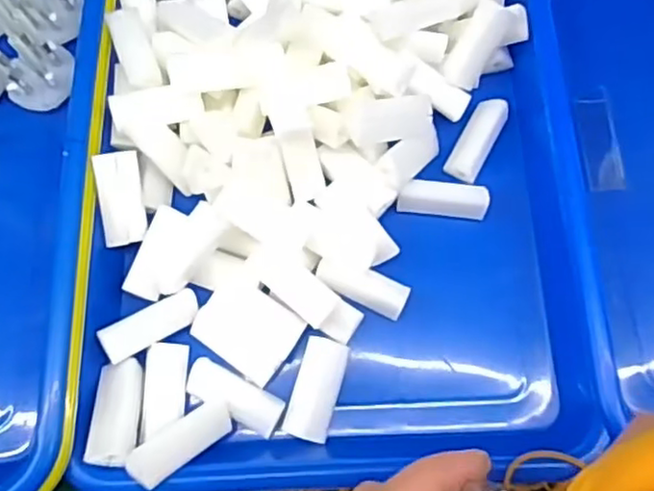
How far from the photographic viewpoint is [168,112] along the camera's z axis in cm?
33.0

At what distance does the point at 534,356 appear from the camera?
1.055 feet

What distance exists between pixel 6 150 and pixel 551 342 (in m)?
0.30

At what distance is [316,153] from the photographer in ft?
1.07

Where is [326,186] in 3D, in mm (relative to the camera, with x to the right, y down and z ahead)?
(0, -30, 330)

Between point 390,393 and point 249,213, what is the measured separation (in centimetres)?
10.8

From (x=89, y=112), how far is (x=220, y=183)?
80 millimetres

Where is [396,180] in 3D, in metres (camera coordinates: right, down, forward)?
(0.034, -0.032, 0.320)

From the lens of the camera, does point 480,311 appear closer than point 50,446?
No

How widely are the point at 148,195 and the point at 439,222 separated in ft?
0.49

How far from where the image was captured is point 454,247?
0.34 meters

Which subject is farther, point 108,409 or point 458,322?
point 458,322

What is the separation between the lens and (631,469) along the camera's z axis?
0.16 m

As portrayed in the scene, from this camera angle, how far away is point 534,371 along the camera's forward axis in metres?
0.32

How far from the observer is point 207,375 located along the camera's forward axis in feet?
1.01

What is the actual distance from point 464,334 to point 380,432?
6.4 cm

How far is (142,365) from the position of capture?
315 mm

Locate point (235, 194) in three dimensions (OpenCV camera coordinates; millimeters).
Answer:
(-43, -24, 303)

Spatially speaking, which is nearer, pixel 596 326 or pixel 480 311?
pixel 596 326

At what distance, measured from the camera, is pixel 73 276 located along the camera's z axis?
0.30 m

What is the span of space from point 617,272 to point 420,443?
0.422ft
